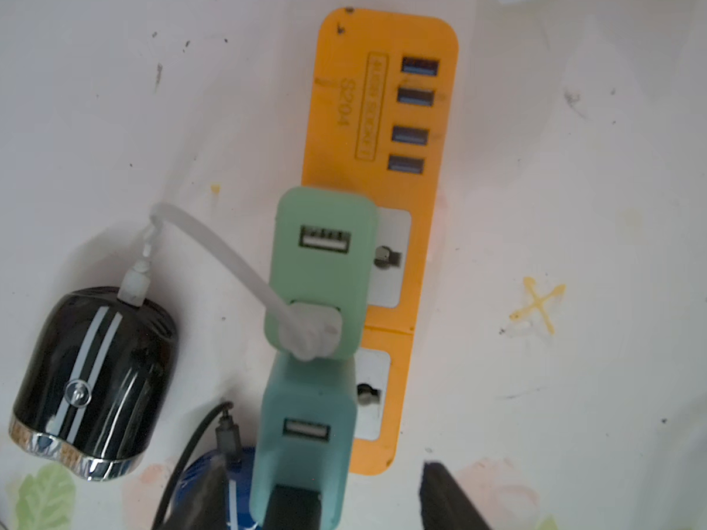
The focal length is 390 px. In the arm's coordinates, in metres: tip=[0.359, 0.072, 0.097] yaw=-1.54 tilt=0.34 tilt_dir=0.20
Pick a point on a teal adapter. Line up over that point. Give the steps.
Teal adapter: at (308, 412)
Where the gripper would land: (328, 452)
Error right in the picture ≈ -0.006 m
Error up in the picture ≈ 0.009 m
Picture right, in the arm's axes = (cos(yaw), sin(yaw)) = (cos(-1.54), sin(-1.54)) = (0.031, -1.000)
Picture up, in the arm's axes = (-sin(yaw), cos(yaw)) = (1.000, 0.031)
Move = error right × picture right + error up × picture up = -0.006 × (0.031, -1.000) + 0.009 × (1.000, 0.031) = (0.009, 0.006) m
Goal = tip + move = (0.359, 0.072) + (0.009, 0.006) = (0.368, 0.078) m
Distance to move = √(0.009² + 0.006²) = 0.011 m
Lined up before moving (within 0.02 m)? 0.011 < 0.02, so yes
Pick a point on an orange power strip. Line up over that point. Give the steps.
Orange power strip: at (375, 101)
Where the gripper would land: (328, 452)
Error right in the picture ≈ 0.014 m
Error up in the picture ≈ 0.096 m
Picture right, in the arm's axes = (cos(yaw), sin(yaw)) = (cos(-1.54), sin(-1.54)) = (0.031, -1.000)
Picture up, in the arm's axes = (-sin(yaw), cos(yaw)) = (1.000, 0.031)
Move = error right × picture right + error up × picture up = 0.014 × (0.031, -1.000) + 0.096 × (1.000, 0.031) = (0.096, -0.011) m
Goal = tip + move = (0.359, 0.072) + (0.096, -0.011) = (0.455, 0.061) m
Distance to move = √(0.096² + (-0.011)²) = 0.097 m
Lined up before moving (within 0.02 m)? 0.097 ≥ 0.02, so no
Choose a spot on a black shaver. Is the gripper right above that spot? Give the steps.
Black shaver: at (94, 382)
Where the gripper would land: (328, 452)
Error right in the picture ≈ -0.099 m
Error up in the picture ≈ -0.007 m (as if seen from straight overhead; perspective puts the point's pixel above the landing spot)
Picture right, in the arm's axes = (cos(yaw), sin(yaw)) = (cos(-1.54), sin(-1.54)) = (0.031, -1.000)
Picture up, in the arm's axes = (-sin(yaw), cos(yaw)) = (1.000, 0.031)
Move = error right × picture right + error up × picture up = -0.099 × (0.031, -1.000) + (-0.007) × (1.000, 0.031) = (-0.010, 0.099) m
Goal = tip + move = (0.359, 0.072) + (-0.010, 0.099) = (0.349, 0.171) m
Distance to move = √((-0.010)² + 0.099²) = 0.100 m
Lined up (within 0.02 m)? 0.100 ≥ 0.02, so no
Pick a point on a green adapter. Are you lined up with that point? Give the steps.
Green adapter: at (323, 266)
Where the gripper would land: (328, 452)
Error right in the picture ≈ -0.003 m
Error up in the picture ≈ 0.044 m
Picture right, in the arm's axes = (cos(yaw), sin(yaw)) = (cos(-1.54), sin(-1.54)) = (0.031, -1.000)
Picture up, in the arm's axes = (-sin(yaw), cos(yaw)) = (1.000, 0.031)
Move = error right × picture right + error up × picture up = -0.003 × (0.031, -1.000) + 0.044 × (1.000, 0.031) = (0.044, 0.004) m
Goal = tip + move = (0.359, 0.072) + (0.044, 0.004) = (0.403, 0.076) m
Distance to move = √(0.044² + 0.004²) = 0.044 m
Lined up (within 0.02 m)? 0.044 ≥ 0.02, so no
